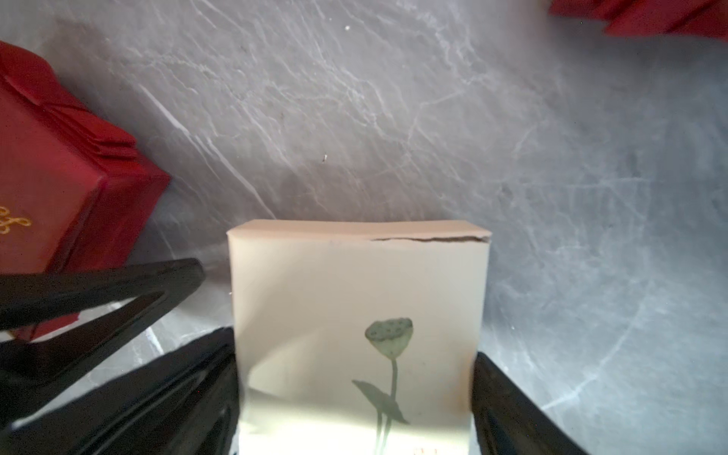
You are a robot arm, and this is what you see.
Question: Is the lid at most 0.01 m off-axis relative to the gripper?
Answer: No.

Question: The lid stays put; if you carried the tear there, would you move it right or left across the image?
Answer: Left.

